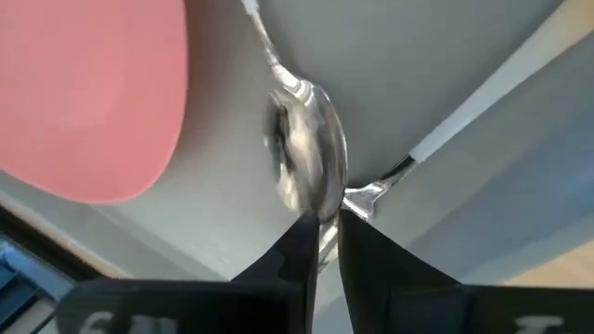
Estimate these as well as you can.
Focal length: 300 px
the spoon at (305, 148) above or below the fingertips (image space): above
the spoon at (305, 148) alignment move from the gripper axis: 0.008 m left, then 0.023 m up
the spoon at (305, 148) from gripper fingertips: 0.029 m
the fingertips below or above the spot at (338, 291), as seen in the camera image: above
